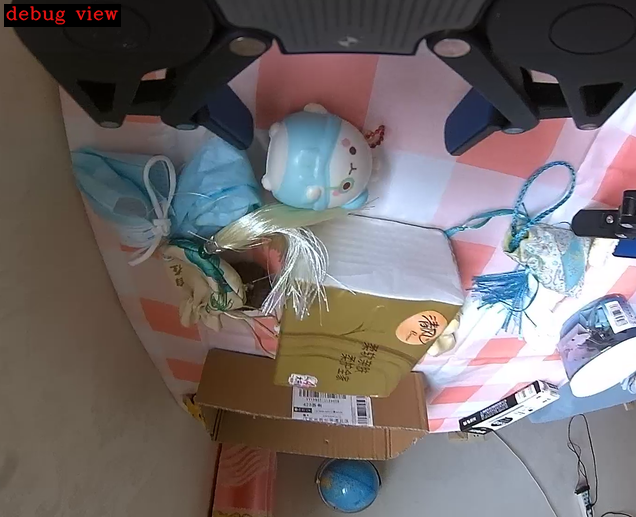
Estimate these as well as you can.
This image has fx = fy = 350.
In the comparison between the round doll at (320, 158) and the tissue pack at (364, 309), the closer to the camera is the round doll.
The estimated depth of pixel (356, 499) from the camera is 89.9 centimeters.
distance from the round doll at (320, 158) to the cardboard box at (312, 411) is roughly 24.5 centimeters
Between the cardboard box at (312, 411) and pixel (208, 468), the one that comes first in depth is the cardboard box at (312, 411).
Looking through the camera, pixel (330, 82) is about 15.1 centimeters away.
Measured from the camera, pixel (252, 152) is 17.9 centimeters away.
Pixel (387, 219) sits 20.9 centimeters from the camera.
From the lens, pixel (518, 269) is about 23.5 centimeters away.
